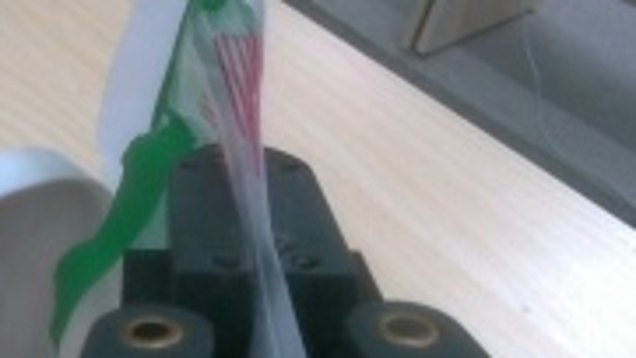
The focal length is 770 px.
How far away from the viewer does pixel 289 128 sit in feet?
1.538

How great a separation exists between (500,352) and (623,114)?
164.2 centimetres

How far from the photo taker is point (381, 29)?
1908 millimetres

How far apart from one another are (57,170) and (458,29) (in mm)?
1821

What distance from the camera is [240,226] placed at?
0.302 ft

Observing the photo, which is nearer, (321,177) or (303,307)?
(303,307)

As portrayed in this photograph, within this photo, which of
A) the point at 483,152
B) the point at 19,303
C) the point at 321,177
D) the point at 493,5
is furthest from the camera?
the point at 493,5

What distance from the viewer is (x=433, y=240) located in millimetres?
428

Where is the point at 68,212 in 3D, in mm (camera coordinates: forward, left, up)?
(136, 46, -6)

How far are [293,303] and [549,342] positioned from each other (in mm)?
338

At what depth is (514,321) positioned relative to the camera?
0.400m

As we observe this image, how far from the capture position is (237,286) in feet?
0.271

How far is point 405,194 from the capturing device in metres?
0.451

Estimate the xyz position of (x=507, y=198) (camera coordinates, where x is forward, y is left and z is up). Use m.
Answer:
(0.476, -0.107, -0.011)

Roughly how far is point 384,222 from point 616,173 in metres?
1.393

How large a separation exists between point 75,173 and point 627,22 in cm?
233.3

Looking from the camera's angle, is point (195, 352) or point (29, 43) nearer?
point (195, 352)

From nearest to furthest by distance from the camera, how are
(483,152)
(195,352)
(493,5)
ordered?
1. (195,352)
2. (483,152)
3. (493,5)

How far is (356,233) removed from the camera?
1.362 feet

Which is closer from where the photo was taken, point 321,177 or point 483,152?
point 321,177

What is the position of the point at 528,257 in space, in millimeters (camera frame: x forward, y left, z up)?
(441, -109, -42)

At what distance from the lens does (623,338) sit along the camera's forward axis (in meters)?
0.413

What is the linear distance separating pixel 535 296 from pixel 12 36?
33.7cm
